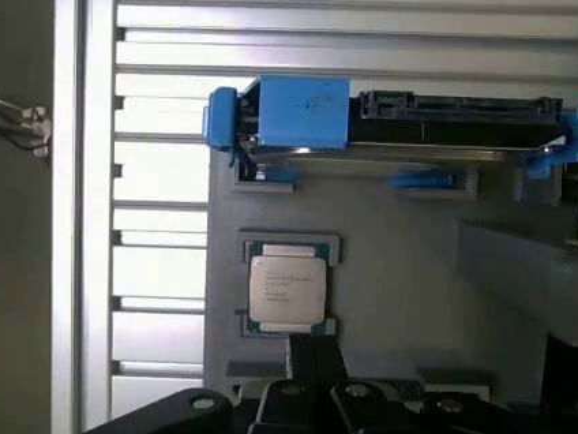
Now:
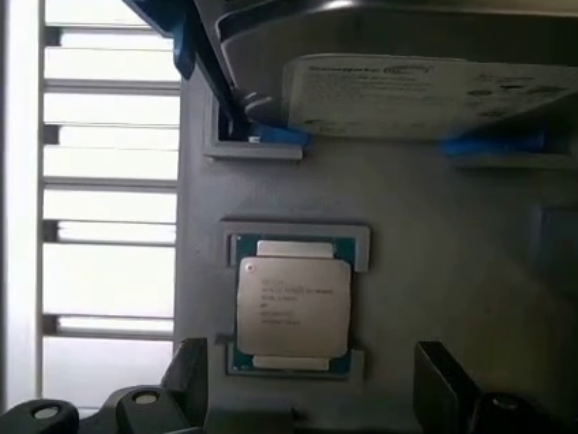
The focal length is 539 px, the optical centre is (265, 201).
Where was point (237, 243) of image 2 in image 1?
[250, 246]
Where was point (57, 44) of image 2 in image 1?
[122, 107]
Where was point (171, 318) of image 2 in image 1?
[203, 298]
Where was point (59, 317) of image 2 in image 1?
[122, 298]
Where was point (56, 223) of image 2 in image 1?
[120, 232]
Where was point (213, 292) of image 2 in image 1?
[232, 280]
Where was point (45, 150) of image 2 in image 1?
[115, 181]
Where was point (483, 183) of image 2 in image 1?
[418, 205]
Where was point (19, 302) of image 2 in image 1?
[96, 287]
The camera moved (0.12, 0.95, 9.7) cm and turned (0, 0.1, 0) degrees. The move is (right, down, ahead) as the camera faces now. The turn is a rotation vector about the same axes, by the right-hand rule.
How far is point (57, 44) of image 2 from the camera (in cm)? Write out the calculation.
In image 1: (122, 107)
Lens distortion: small
With the camera's turn undone = (122, 107) rotated by (0, -0.1, 0) degrees = (121, 107)
Parallax in x = 121 - 57 = 64 px
Pixels from centre = 121 - 265 = -144 px
Depth = (focal length * move right - pixels from centre * move ahead) / parallax = (539 * 0.12 - (-144) * 9.7) / 64 = (64.68 - (-1396.8)) / 64 = 1461.48 / 64 = 22.8 cm
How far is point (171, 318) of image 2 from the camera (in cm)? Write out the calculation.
In image 1: (203, 298)
Lens distortion: small
With the camera's turn undone = (203, 298) rotated by (0, -0.1, 0) degrees = (202, 298)
Parallax in x = 202 - 171 = 31 px
Pixels from centre = 202 - 265 = -63 px
Depth = (focal length * move right - pixels from centre * move ahead) / parallax = (539 * 0.12 - (-63) * 9.7) / 31 = (64.68 - (-611.1)) / 31 = 675.78 / 31 = 21.8 cm
